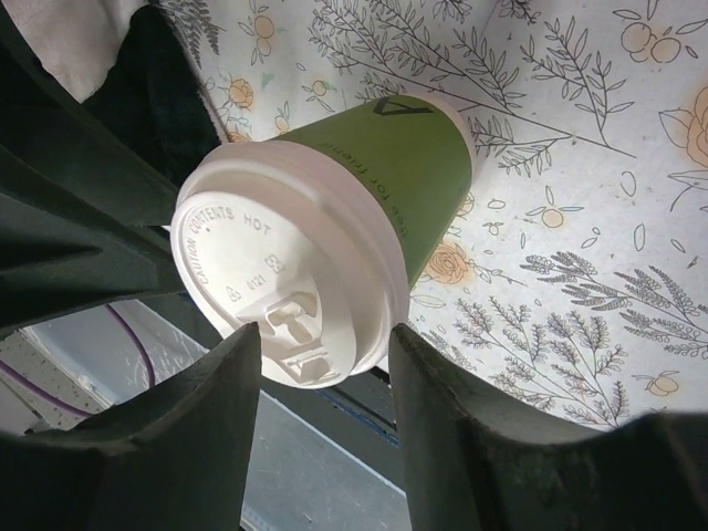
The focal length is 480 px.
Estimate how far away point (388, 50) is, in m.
0.218
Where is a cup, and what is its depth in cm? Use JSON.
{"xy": [316, 209], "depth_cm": 13.1}
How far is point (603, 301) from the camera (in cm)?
22.3
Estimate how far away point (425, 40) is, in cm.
20.6
